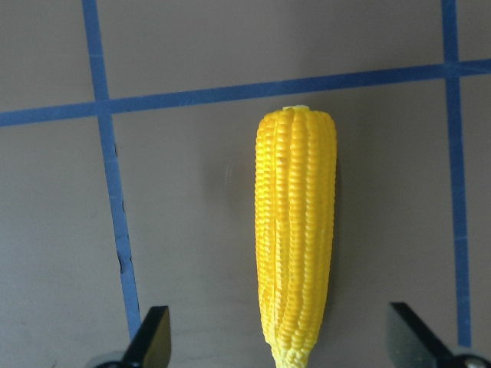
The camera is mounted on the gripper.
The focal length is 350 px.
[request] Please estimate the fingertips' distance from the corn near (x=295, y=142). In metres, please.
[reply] 0.094 metres
